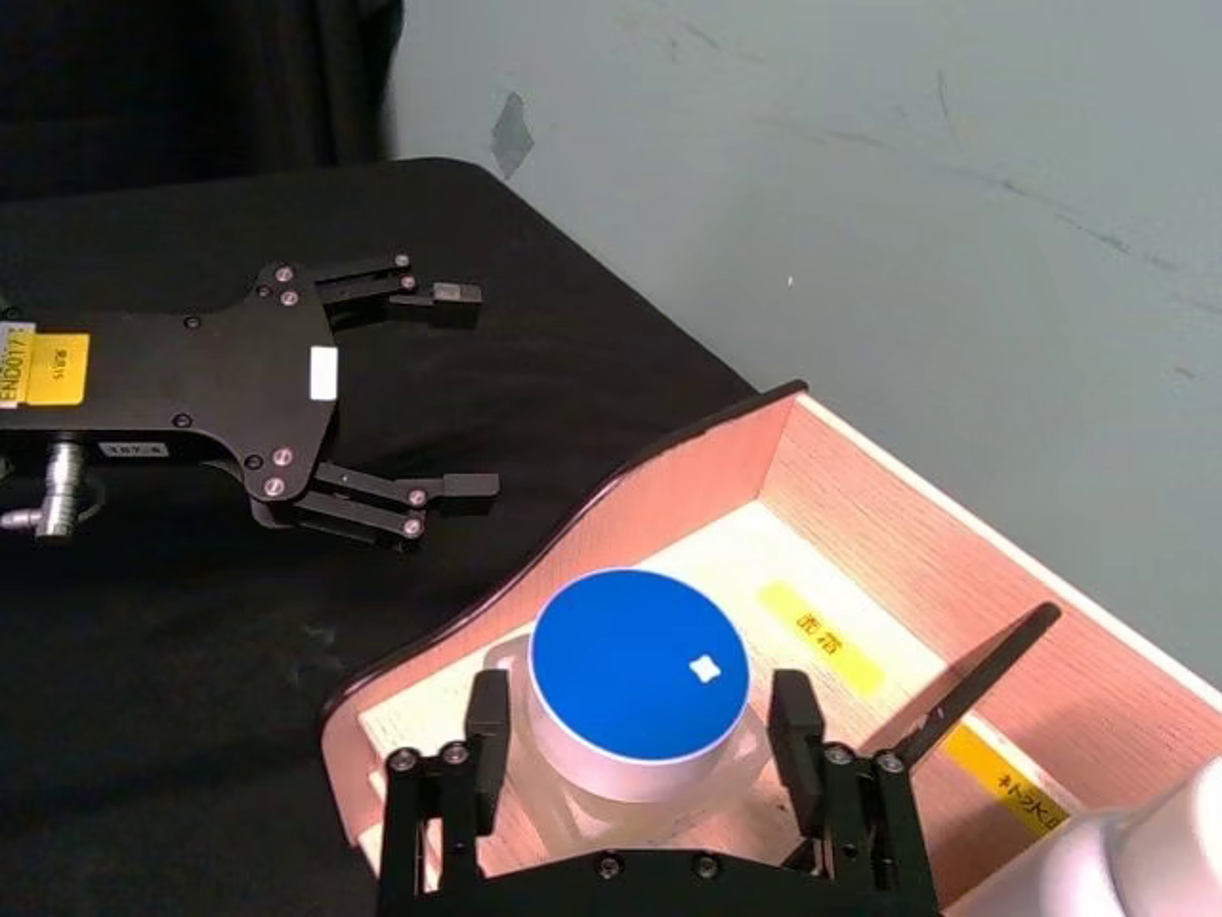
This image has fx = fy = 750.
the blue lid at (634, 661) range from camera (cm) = 16
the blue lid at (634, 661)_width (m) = 0.04
